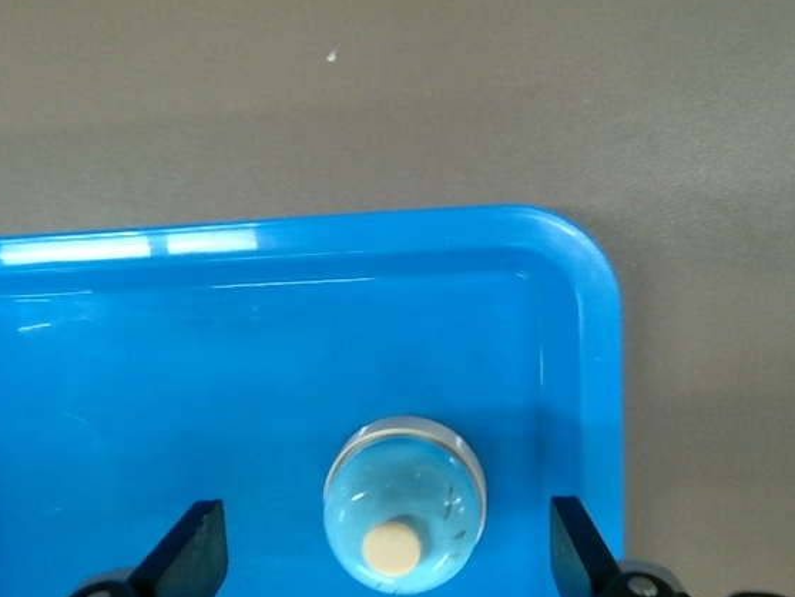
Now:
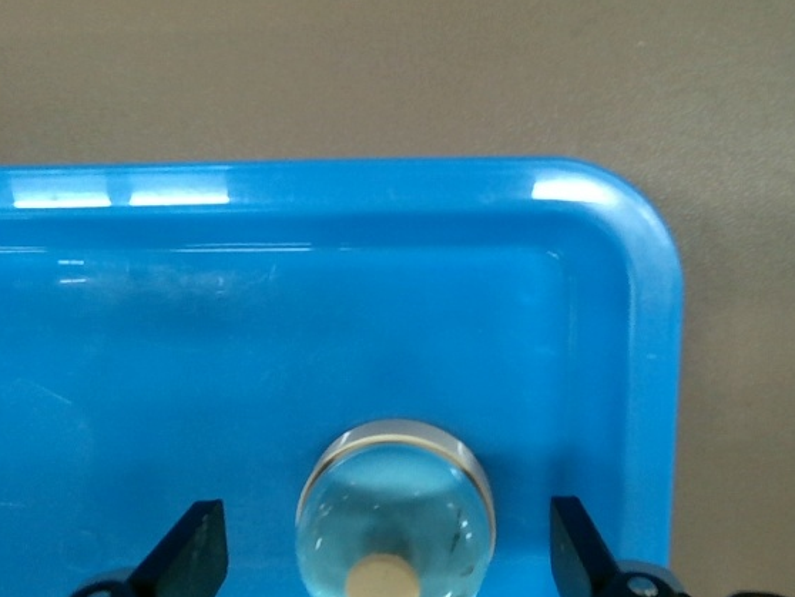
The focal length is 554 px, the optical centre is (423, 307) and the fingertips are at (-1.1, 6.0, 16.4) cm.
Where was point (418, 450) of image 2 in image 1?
[418, 440]
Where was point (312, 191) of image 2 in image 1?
[318, 239]
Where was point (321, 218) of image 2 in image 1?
[328, 259]
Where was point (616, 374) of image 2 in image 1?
[572, 372]
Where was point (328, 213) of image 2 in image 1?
[332, 257]
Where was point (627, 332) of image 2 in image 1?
[578, 339]
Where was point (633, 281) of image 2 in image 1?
[580, 299]
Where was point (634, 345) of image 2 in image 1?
[584, 349]
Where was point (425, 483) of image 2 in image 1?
[423, 466]
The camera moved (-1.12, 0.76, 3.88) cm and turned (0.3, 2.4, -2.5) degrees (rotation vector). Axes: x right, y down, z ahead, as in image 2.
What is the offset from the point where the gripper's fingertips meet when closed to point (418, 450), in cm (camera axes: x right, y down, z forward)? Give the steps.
Same point in image 1: (418, 440)
Lens distortion: small
Without the rotation = (418, 440) rotated by (-0.3, -2.4, 2.5) degrees = (389, 442)
Disparity in x = 389 - 418 = -29 px
Pixels from centre = 389 - 423 = -34 px
Depth = (focal length * move right - pixels from centre * move ahead) / disparity = (554 * (-1.12) - (-34) * 3.88) / (-29) = (-620.48 - (-131.92)) / (-29) = -488.56 / (-29) = 16.8 cm
Right of the camera = (x - centre x) * depth / focal length = (418 - 423) * 16.8 / 554 = -0.2 cm
Down from the camera = (y - centre y) * depth / focal length = (450 - 307) * 16.8 / 554 = 4.3 cm
Offset = (right, down, depth) - fingertips = (-0.2, 4.3, 16.8) - (-1.1, 6.0, 16.4) = (0.9, -1.7, 0.4) cm
If I closed now, would that point be between the fingertips? maybe
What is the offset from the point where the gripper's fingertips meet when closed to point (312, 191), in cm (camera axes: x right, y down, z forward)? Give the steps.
Same point in image 1: (318, 239)
Lens distortion: small
Without the rotation = (318, 239) rotated by (-0.3, -2.4, 2.5) degrees = (297, 236)
Disparity in y = 236 - 191 = 45 px
Pixels from centre = 236 - 307 = -71 px
Depth = (focal length * move down - pixels from centre * move ahead) / disparity = (554 * 0.76 - (-71) * 3.88) / 45 = (421.04 - (-275.48)) / 45 = 696.52 / 45 = 15.5 cm
Right of the camera = (x - centre x) * depth / focal length = (312 - 423) * 15.5 / 554 = -3.1 cm
Down from the camera = (y - centre y) * depth / focal length = (191 - 307) * 15.5 / 554 = -3.2 cm
Offset = (right, down, depth) - fingertips = (-3.1, -3.2, 15.5) - (-1.1, 6.0, 16.4) = (-2.0, -9.2, -0.9) cm
If I closed now, would that point be between the fingertips? no
